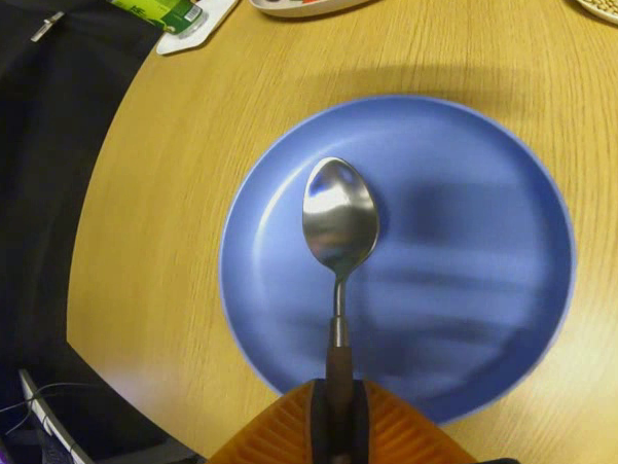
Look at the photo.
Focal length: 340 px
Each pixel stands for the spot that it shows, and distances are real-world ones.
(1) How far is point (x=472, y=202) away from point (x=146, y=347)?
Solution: Around 323 mm.
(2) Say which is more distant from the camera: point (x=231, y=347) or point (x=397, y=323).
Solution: Farther: point (x=231, y=347)
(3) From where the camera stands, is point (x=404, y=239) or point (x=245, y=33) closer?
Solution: Should be point (x=404, y=239).
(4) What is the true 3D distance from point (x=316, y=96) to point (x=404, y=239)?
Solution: I'd say 151 mm.
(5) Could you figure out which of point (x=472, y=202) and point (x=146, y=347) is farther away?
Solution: Point (x=146, y=347) is farther.
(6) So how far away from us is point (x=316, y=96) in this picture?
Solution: The depth is 248 mm.
